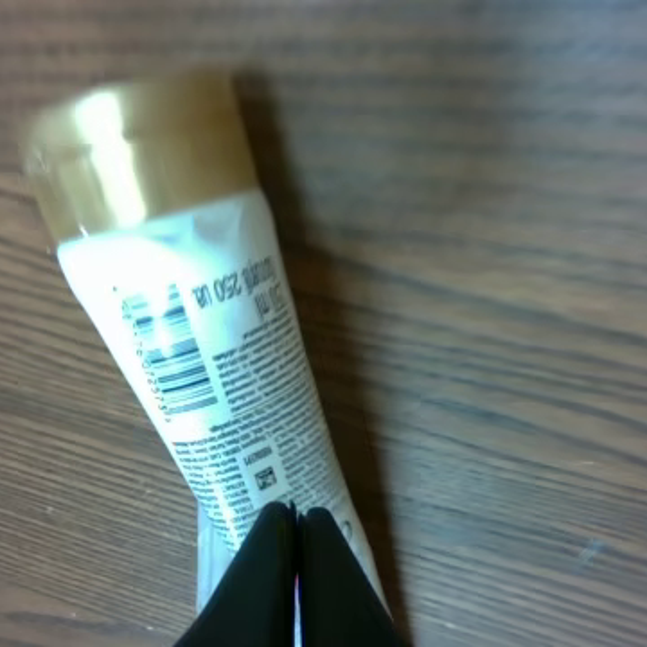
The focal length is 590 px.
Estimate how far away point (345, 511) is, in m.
0.145
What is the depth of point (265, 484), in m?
0.123
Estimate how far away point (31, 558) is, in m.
0.222
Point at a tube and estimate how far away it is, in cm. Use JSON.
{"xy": [139, 164], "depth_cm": 11.0}
